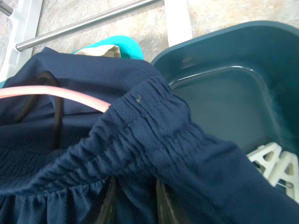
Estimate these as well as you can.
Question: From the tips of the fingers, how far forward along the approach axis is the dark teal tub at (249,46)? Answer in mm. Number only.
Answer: 117

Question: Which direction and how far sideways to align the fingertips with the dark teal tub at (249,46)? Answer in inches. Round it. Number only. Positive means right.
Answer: +5

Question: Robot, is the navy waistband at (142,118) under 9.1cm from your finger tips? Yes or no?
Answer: Yes.

